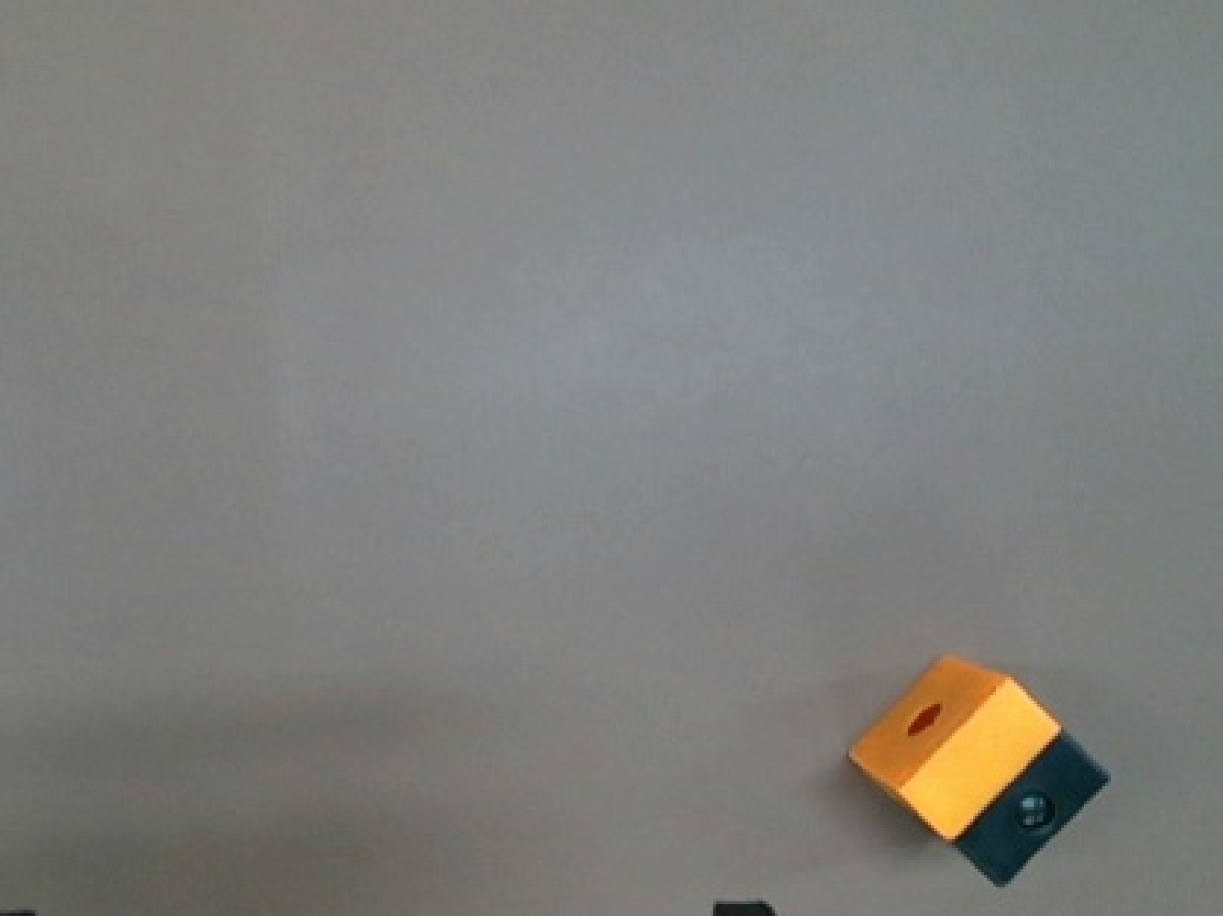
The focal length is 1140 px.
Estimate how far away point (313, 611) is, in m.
0.581
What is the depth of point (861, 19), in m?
0.564
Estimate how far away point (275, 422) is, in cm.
57.9
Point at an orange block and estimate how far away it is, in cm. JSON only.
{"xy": [968, 728], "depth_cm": 50.0}
